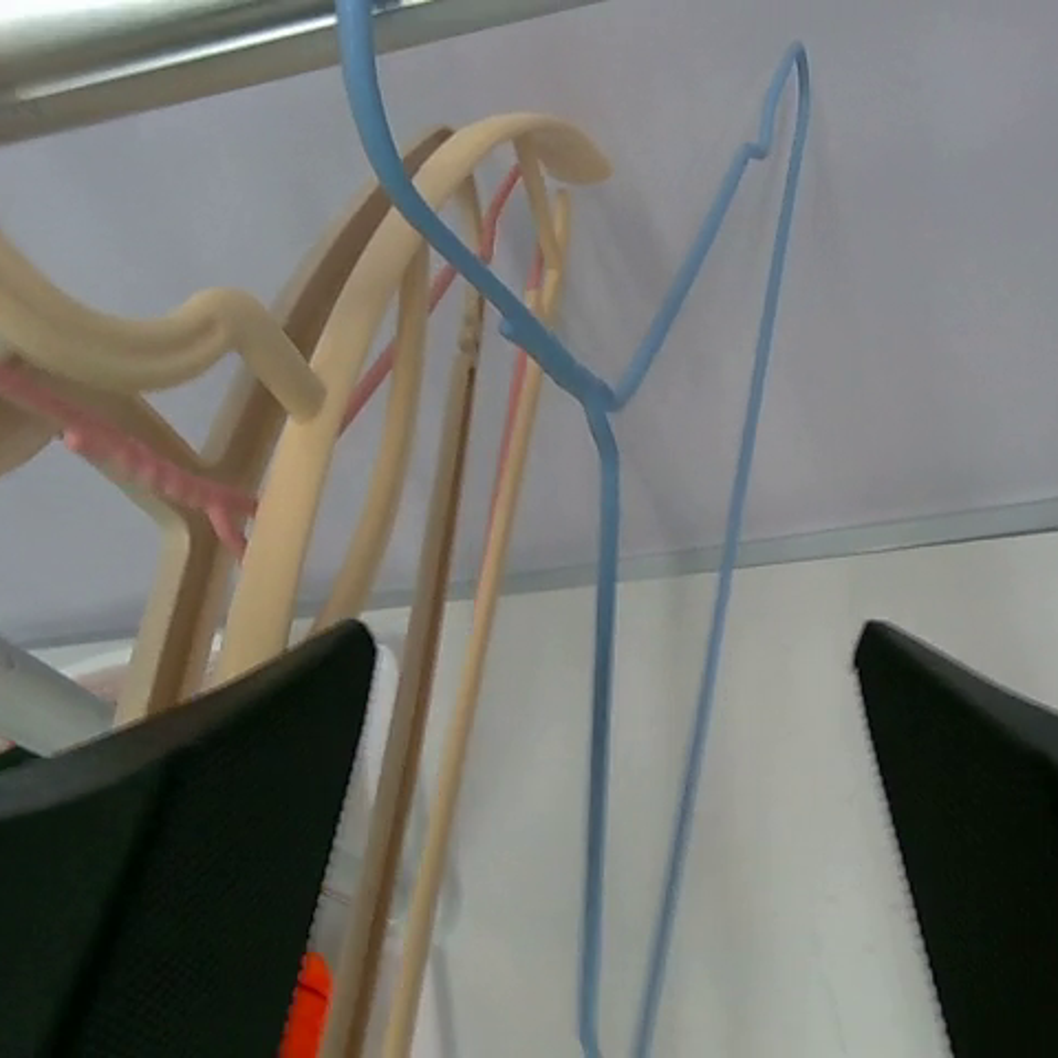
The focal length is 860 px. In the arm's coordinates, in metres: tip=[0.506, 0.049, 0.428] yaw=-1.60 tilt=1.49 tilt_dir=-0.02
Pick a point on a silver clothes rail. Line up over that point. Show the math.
Silver clothes rail: pixel (29, 67)
Where the gripper would land: (773, 960)
Error right in the picture ≈ -0.048 m
Error up in the picture ≈ 0.028 m
Picture right, in the arm's axes = (cos(yaw), sin(yaw)) = (cos(-1.60), sin(-1.60)) = (-0.029, -1.000)
Picture up, in the arm's axes = (-sin(yaw), cos(yaw)) = (1.000, -0.029)
Move = error right * picture right + error up * picture up = -0.048 * (-0.029, -1.000) + 0.028 * (1.000, -0.029) = (0.029, 0.047) m
New position = tip + move = (0.506, 0.049) + (0.029, 0.047) = (0.535, 0.096) m
Length of the move = sqrt(0.029^2 + 0.047^2) = 0.055 m
Lined up before moving (within 0.02 m)? 0.055 >= 0.02, so no
